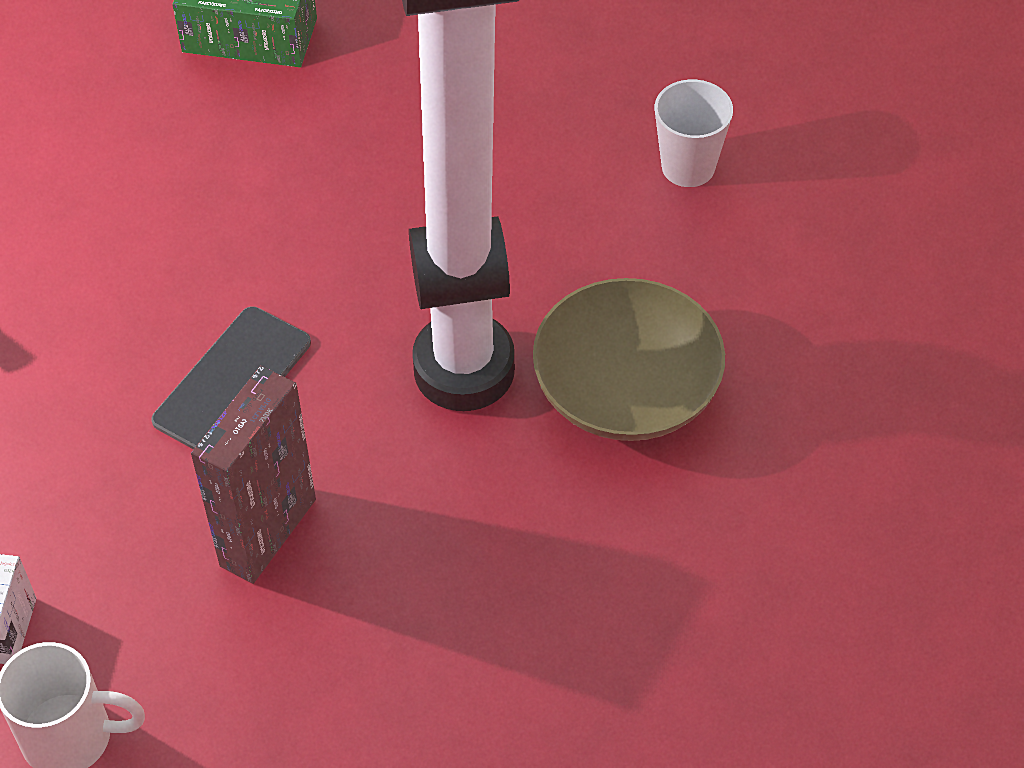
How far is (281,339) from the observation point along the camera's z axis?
6.217 feet

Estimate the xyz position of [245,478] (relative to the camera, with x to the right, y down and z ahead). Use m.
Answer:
(-0.214, 0.076, 1.646)

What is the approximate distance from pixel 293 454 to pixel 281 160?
425 millimetres

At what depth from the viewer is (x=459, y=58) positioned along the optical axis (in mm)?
1428

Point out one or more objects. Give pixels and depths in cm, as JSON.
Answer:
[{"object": "mug", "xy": [50, 696], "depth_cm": 169.0}, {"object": "bowl", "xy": [628, 358], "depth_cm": 188.4}]

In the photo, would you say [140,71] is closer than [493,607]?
No

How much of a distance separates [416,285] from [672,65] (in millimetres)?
485

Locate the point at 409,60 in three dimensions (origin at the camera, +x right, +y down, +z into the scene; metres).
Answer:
(-0.105, -0.332, 2.106)

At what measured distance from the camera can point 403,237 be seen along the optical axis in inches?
77.68

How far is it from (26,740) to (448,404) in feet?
1.57

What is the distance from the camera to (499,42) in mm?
2119

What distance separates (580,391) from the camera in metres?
1.86

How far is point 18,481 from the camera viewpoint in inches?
71.62

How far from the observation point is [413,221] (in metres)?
1.98

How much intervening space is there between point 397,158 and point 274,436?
0.46 metres

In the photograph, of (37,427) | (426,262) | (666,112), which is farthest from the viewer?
(666,112)

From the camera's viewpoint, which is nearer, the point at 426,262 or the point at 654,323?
the point at 426,262

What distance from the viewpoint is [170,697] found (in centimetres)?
169.7
